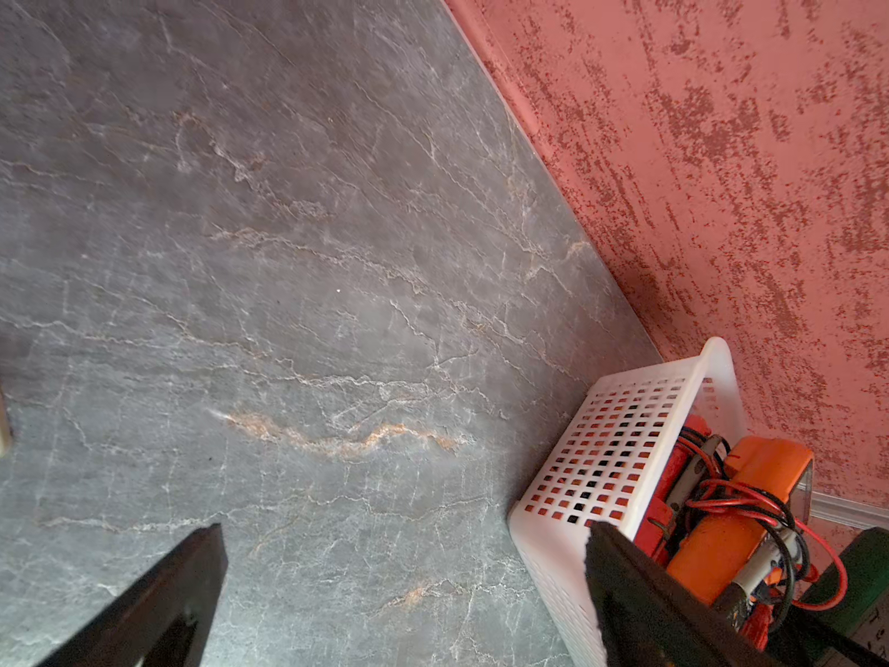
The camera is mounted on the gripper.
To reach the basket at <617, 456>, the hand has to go right.
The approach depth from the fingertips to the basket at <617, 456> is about 15.2 centimeters.
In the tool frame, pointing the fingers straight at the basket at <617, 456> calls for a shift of 16.4 centimeters right and 12.1 centimeters down.
